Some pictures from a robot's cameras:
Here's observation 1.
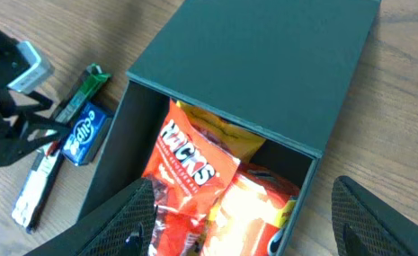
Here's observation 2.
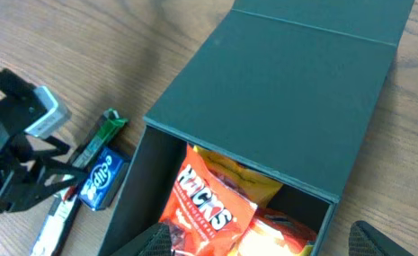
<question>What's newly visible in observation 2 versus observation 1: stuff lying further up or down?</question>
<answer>up</answer>
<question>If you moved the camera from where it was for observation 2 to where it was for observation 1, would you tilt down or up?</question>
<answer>down</answer>
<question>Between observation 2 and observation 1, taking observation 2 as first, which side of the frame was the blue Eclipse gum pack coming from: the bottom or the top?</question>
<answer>the bottom</answer>
